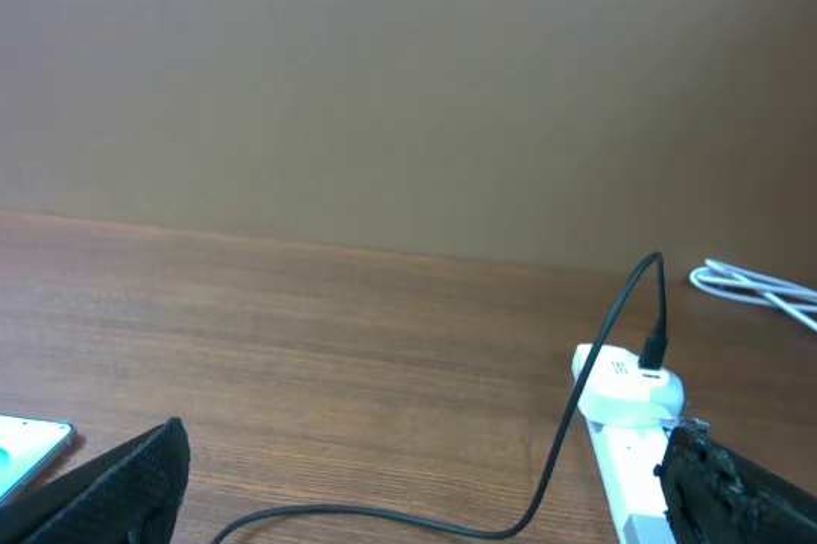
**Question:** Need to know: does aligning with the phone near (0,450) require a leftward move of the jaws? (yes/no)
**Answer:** yes

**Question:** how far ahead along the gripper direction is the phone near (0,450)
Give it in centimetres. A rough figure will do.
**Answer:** Around 15 centimetres forward.

